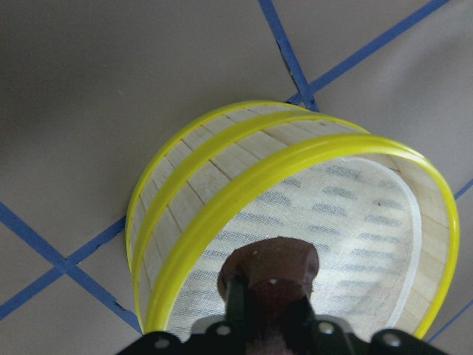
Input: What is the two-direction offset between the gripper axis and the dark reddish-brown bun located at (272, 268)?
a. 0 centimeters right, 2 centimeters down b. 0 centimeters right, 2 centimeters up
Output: b. 0 centimeters right, 2 centimeters up
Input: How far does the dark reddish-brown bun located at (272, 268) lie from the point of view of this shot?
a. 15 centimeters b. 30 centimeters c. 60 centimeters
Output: a. 15 centimeters
